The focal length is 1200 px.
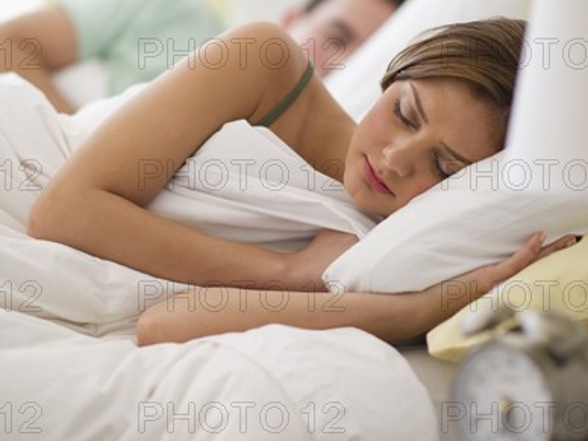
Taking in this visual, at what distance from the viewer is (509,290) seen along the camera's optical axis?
1.49m

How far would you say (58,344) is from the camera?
57.9 inches

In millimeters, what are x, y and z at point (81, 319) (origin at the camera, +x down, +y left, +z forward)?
(136, 293, 1643)

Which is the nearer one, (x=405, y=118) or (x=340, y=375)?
(x=340, y=375)

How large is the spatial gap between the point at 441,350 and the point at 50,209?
2.05ft

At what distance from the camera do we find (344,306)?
160 centimetres

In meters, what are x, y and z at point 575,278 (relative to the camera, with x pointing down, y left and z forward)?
(0.07, -0.35, 1.48)

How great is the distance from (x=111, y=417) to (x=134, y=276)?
0.41m

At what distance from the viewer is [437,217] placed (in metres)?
1.62

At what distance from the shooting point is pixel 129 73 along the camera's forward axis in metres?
3.07

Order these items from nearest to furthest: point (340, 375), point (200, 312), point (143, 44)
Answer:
1. point (340, 375)
2. point (200, 312)
3. point (143, 44)

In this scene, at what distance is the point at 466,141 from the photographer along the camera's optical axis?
5.53ft

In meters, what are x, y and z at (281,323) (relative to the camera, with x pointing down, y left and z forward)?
(0.14, 0.02, 1.60)

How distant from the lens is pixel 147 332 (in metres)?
1.59

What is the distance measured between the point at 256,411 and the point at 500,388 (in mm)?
325

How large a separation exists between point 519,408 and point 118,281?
79 cm

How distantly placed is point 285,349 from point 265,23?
0.68m

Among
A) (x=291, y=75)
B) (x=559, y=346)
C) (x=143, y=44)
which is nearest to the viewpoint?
(x=559, y=346)

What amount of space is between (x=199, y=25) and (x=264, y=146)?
161 centimetres

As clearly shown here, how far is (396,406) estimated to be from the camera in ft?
4.39

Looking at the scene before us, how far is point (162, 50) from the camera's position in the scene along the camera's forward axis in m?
3.23

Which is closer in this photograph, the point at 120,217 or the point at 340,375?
the point at 340,375
